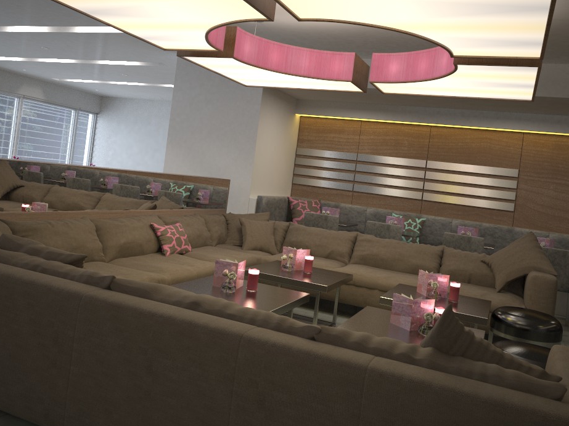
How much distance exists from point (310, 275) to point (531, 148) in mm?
3813

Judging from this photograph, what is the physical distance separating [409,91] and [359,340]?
9.98 feet

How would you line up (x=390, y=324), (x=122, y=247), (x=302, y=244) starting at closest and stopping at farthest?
(x=390, y=324), (x=122, y=247), (x=302, y=244)

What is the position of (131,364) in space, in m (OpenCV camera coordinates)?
(-0.50, 0.49, 1.80)

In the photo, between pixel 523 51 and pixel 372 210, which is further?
pixel 372 210

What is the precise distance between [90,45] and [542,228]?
19.8 feet

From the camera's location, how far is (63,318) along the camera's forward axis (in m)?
1.91

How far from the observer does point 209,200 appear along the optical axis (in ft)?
18.3

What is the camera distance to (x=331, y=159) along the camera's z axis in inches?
290

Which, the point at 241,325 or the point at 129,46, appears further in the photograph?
the point at 129,46

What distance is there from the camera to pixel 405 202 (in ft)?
23.0

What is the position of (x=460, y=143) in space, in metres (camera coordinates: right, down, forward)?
(2.17, -0.86, 6.73)

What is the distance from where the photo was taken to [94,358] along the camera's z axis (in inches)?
73.3

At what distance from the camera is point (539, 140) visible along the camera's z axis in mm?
6389

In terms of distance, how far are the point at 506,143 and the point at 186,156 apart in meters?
3.89

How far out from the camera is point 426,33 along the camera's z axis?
2666 mm

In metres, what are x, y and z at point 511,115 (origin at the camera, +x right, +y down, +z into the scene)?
(2.65, -1.14, 6.32)

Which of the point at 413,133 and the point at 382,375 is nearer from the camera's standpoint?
the point at 382,375

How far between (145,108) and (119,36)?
252 inches

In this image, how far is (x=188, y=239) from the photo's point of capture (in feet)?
15.2

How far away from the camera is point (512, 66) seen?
3.07 meters

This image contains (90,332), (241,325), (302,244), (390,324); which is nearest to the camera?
(241,325)

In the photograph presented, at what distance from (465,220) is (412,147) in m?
1.13
